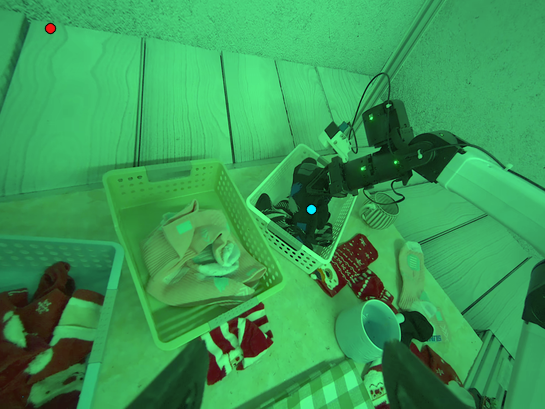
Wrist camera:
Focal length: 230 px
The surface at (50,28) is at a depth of 13 inches.
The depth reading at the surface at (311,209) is 19 inches.
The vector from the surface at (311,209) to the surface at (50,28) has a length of 18 inches.
